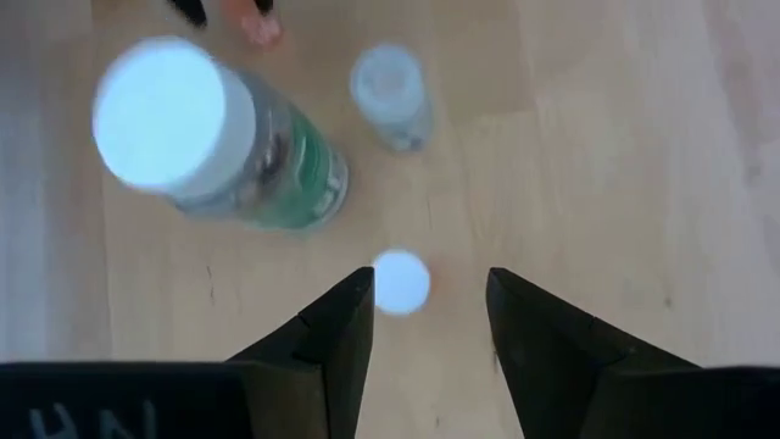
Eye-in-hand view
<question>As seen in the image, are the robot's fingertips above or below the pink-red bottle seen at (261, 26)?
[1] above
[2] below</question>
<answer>2</answer>
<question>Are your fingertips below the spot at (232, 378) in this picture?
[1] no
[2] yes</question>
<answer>1</answer>
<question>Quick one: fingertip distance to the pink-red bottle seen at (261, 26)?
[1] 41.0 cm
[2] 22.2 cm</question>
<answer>2</answer>
